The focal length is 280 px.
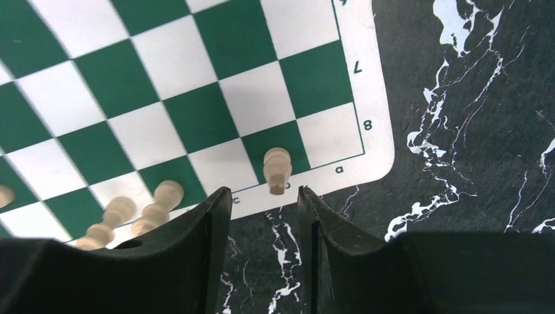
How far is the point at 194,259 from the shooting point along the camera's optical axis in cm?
8.3

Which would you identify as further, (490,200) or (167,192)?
(490,200)

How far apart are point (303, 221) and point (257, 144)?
7.5 centimetres

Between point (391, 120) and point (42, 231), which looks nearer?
point (391, 120)

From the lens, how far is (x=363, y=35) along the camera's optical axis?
159mm

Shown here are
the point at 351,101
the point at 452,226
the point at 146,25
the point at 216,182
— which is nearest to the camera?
the point at 146,25

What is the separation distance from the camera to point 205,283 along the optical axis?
0.10 m

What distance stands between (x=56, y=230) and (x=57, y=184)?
4.1 cm

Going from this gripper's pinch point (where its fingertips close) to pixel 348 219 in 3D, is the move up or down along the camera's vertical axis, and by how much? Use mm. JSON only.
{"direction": "down", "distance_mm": 27}

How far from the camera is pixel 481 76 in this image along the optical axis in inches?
6.75

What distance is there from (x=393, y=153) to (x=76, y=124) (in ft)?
0.67

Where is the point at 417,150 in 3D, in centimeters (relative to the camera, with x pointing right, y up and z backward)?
(9.4, 0.7, -19.1)

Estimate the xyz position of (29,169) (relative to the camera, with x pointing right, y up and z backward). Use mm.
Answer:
(-164, -6, -185)

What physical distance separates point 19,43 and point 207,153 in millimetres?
116

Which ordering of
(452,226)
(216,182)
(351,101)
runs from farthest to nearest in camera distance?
1. (452,226)
2. (216,182)
3. (351,101)

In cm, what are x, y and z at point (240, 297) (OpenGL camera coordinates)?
(-3.2, -11.9, -24.4)

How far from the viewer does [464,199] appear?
0.21 meters

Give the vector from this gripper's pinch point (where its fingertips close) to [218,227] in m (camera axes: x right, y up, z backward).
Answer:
(-0.017, -0.010, 0.032)

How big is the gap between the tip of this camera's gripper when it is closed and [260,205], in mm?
56

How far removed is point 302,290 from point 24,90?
24.2 cm

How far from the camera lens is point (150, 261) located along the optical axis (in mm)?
55

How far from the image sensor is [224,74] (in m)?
0.17

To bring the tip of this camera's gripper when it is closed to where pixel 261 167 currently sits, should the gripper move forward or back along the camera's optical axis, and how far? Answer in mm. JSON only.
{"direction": "forward", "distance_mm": 42}

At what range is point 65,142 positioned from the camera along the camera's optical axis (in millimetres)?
178

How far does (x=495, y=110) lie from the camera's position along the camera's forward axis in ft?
0.59

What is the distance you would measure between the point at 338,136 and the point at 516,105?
0.12 m
